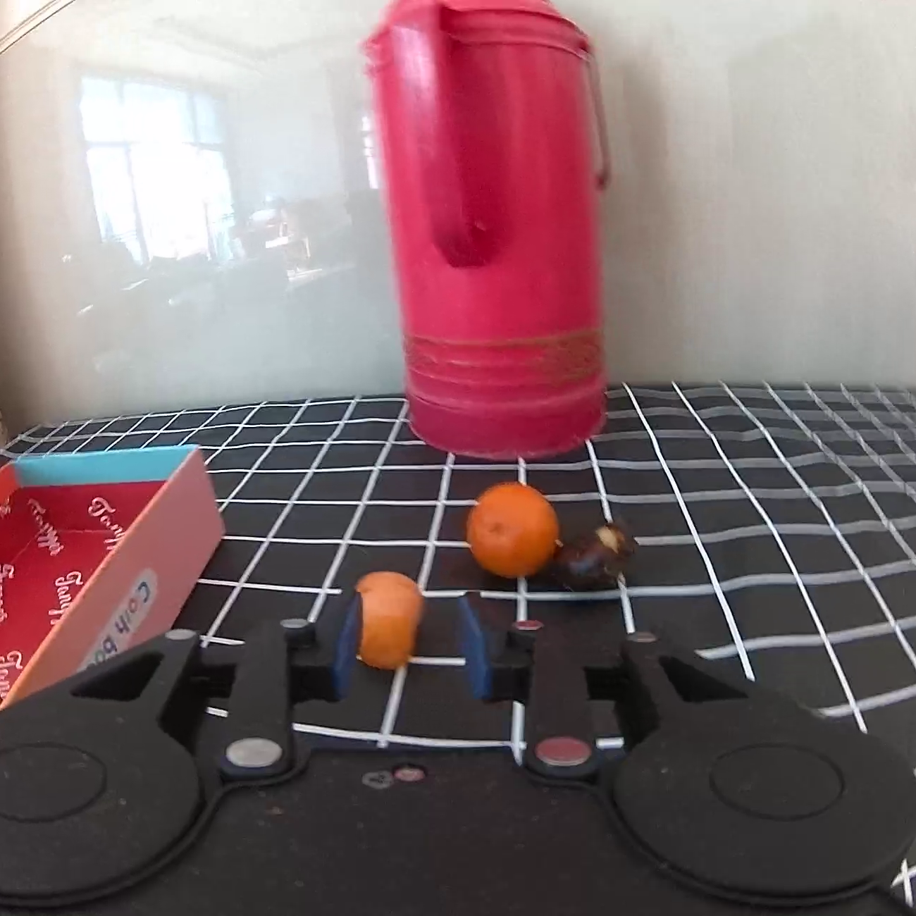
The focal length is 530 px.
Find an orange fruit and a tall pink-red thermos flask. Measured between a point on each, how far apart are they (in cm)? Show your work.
Orange fruit: at (511, 526), depth ≈ 21.3 cm
Tall pink-red thermos flask: at (487, 90), depth ≈ 21.7 cm
Offset across the image ≈ 22.3 cm
Depth offset = 21.7 − 21.3 = 0.4 cm
Straight-line distance = √(offset across the image² + depth offset²) = √(22.3² + 0.4²) = 22.3 cm
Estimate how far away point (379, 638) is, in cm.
18.8
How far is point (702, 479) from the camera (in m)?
0.28
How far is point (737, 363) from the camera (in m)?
0.40
